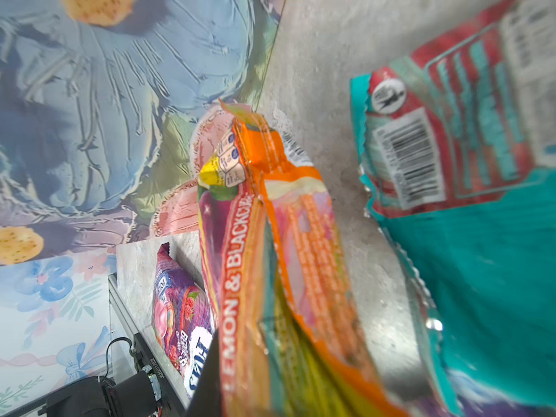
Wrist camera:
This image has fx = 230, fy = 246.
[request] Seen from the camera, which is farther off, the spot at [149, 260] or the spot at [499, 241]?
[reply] the spot at [149, 260]
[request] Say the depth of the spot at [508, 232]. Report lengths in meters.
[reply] 0.086 metres
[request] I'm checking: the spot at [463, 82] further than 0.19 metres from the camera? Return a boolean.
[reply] false
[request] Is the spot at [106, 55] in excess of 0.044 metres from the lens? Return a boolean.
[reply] true
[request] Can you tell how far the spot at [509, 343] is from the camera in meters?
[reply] 0.089 metres
